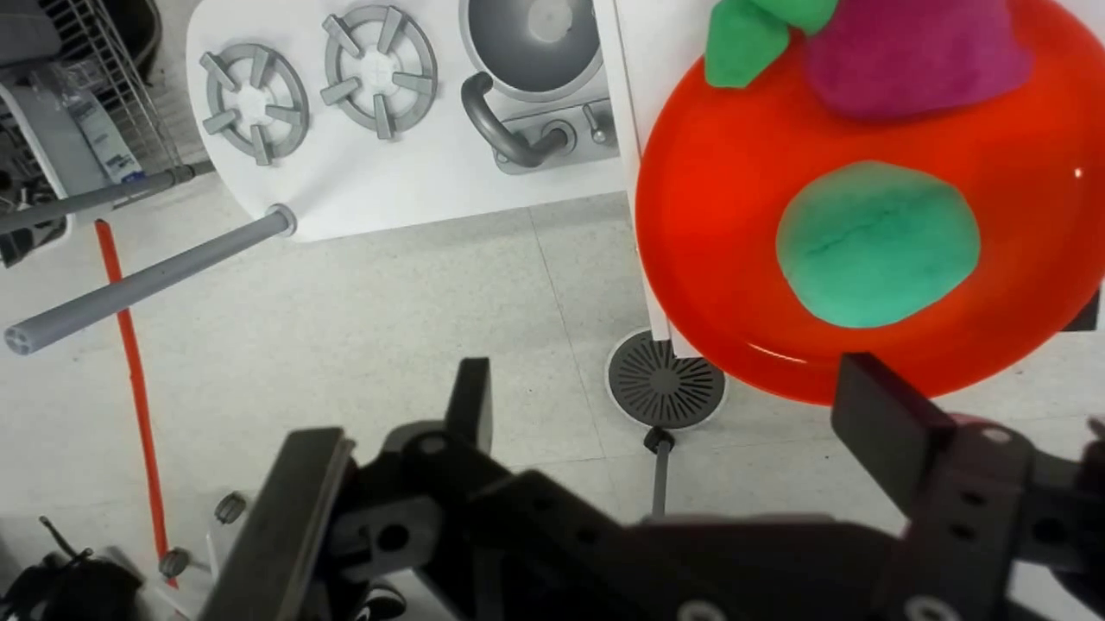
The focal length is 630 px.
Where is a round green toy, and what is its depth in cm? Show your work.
Position in the image: (881, 246)
Edges: (841, 169), (913, 314)
Size in pixels = √((913 − 841)² + (314 − 169)²) = 162 px
Real size ≈ 6.1 cm
Distance from the camera = focal length × real size ÷ size in pixels = 630 × 6.1 ÷ 162 = 23.7 cm
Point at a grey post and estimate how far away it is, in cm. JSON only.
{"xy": [154, 280], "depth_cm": 62.1}
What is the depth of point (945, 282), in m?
0.223
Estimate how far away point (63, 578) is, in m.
1.961
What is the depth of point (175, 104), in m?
1.330
